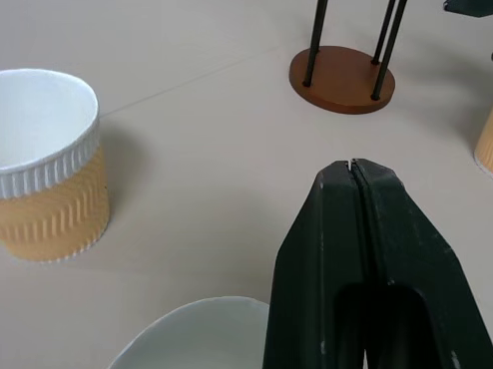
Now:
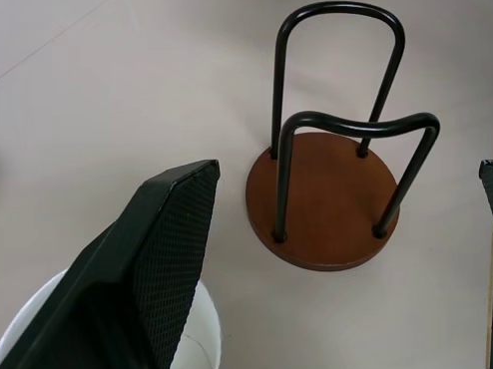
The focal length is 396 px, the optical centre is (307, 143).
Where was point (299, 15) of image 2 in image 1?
moved
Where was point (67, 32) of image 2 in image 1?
[228, 76]
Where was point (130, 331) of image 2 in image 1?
on the gripper
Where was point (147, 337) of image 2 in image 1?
on the gripper
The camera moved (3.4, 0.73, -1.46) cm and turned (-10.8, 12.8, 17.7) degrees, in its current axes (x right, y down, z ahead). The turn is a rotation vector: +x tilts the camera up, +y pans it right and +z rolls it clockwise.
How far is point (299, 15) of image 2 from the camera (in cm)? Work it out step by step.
Match in image 1: it moved, so can't triangulate
Depth by eye ≈ 19.9 cm
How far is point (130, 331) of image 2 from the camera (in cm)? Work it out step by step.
Match in image 1: it moves with the camera, so can't triangulate
Depth by eye ≈ 6.2 cm
